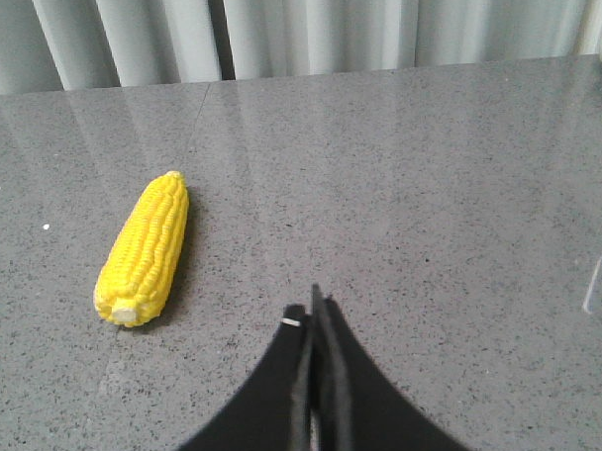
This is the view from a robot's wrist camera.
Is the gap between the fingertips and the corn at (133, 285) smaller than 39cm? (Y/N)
Y
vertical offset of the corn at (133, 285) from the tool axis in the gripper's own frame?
down: 9.6cm
